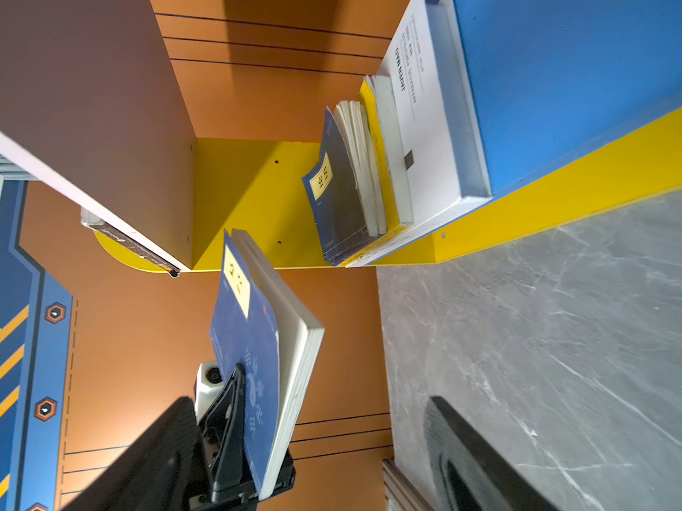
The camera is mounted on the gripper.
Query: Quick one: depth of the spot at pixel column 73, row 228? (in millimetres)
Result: Roughly 641 mm.
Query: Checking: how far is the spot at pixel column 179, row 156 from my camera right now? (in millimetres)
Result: Roughly 329 mm.
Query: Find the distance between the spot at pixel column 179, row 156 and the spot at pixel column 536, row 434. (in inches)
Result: Roughly 20.1 in.
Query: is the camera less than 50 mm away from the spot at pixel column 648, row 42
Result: No.
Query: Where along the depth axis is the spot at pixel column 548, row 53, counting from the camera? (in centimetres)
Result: Roughly 16.7 cm.
